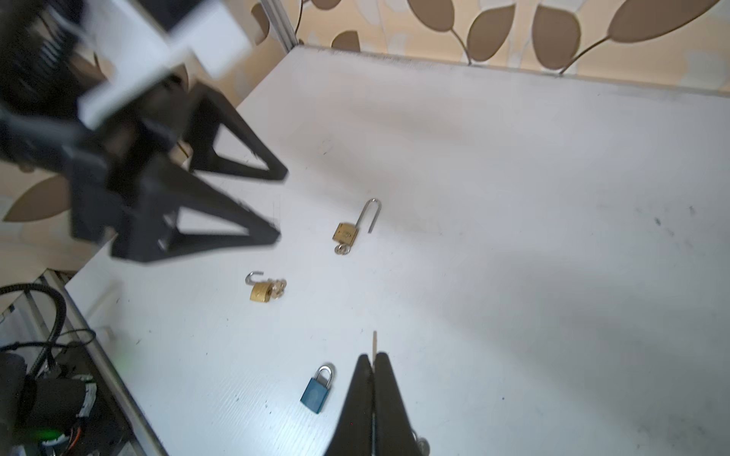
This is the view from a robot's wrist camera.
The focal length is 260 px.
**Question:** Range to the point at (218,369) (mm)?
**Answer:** approx. 330 mm

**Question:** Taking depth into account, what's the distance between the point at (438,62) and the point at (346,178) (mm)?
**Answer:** approx. 331 mm

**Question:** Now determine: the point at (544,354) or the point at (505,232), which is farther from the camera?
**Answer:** the point at (505,232)

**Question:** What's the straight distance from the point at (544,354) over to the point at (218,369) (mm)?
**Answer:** approx. 384 mm

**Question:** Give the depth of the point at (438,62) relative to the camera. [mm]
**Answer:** approx. 546 mm

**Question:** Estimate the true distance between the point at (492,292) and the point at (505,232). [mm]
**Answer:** approx. 76 mm

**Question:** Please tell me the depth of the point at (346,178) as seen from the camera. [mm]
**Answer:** approx. 432 mm

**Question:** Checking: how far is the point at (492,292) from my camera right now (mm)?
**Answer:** approx. 298 mm

